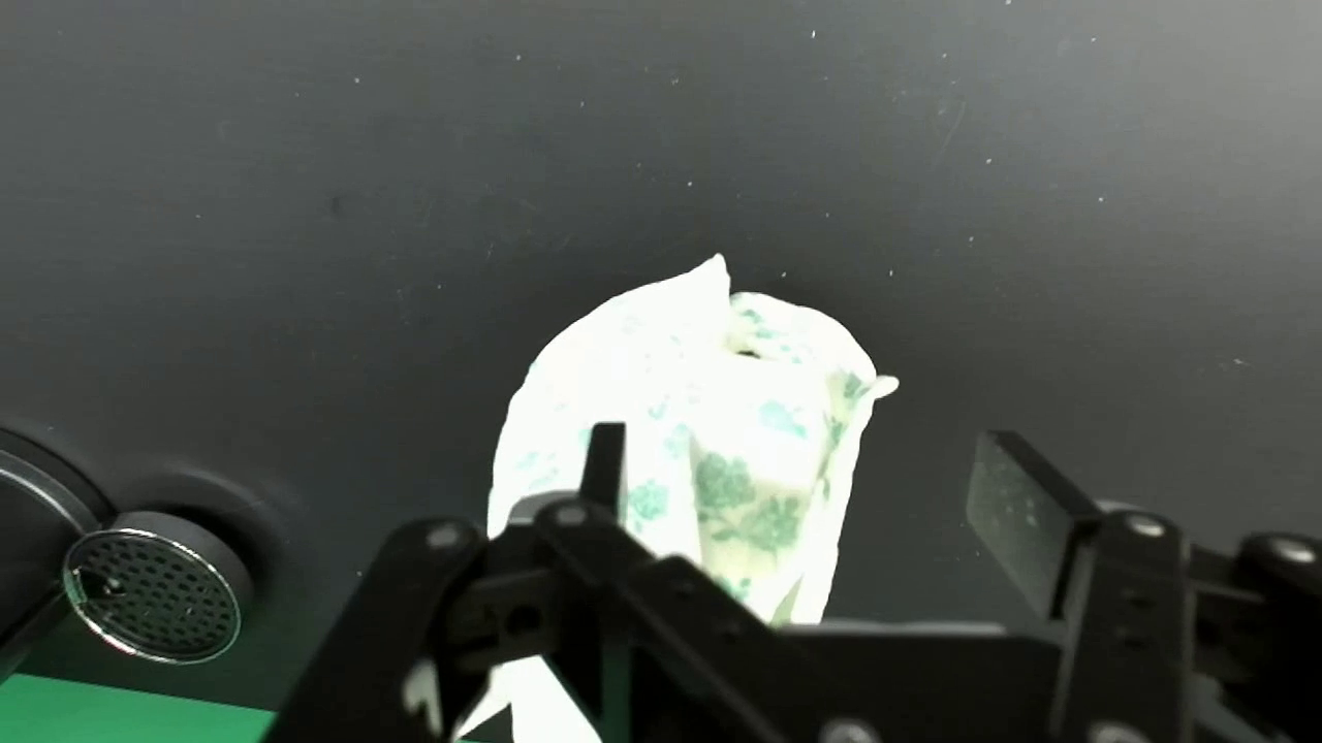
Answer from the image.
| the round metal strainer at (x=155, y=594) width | 0.091 meters |
